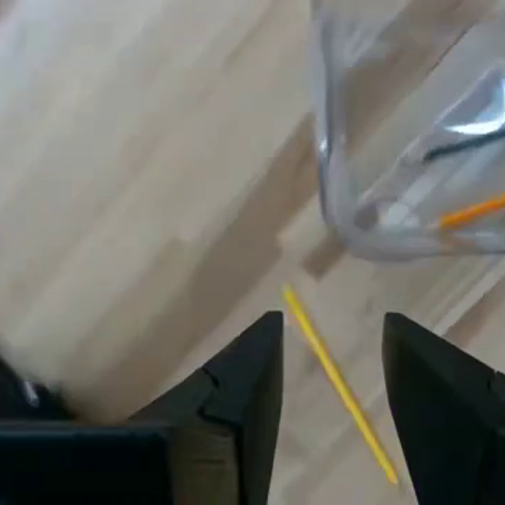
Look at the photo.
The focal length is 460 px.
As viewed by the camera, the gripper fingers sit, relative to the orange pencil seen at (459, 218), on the left.
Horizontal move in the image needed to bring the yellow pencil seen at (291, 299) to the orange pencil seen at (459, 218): right.
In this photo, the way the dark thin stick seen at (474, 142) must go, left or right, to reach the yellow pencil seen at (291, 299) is left.
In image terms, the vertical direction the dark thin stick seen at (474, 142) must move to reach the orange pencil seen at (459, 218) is down.
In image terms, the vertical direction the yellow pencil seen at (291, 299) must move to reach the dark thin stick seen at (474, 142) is up.
